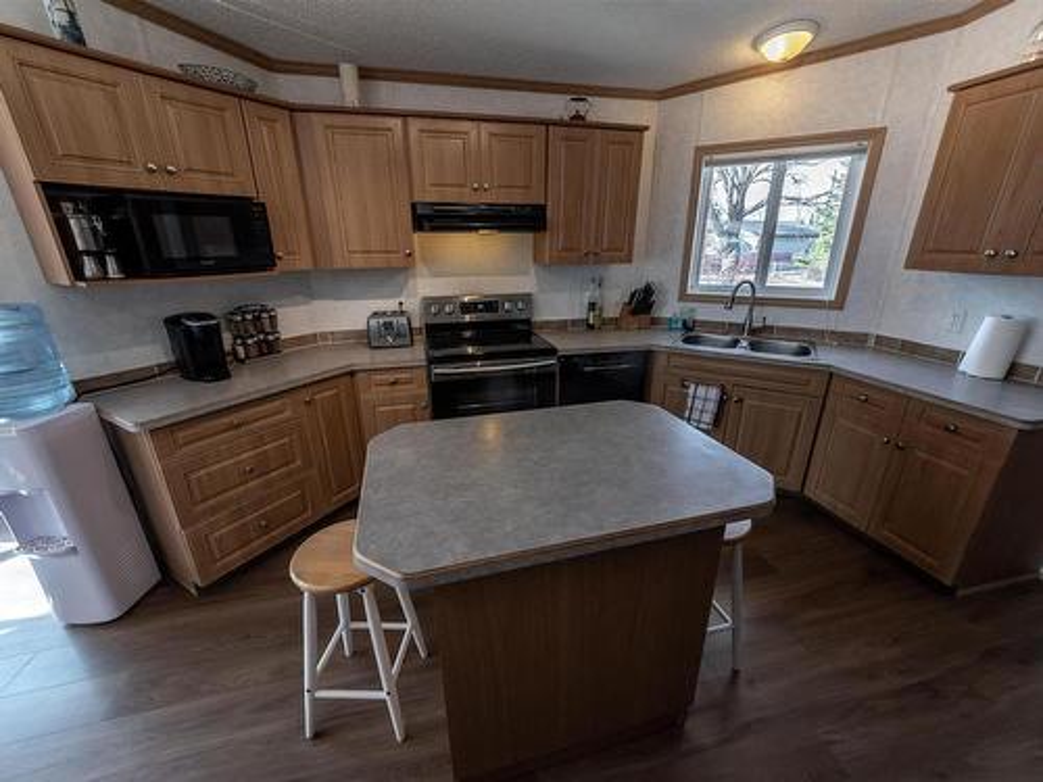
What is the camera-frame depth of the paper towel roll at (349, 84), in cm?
247.7
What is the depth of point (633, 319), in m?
3.359
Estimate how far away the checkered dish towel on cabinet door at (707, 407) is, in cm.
278.1
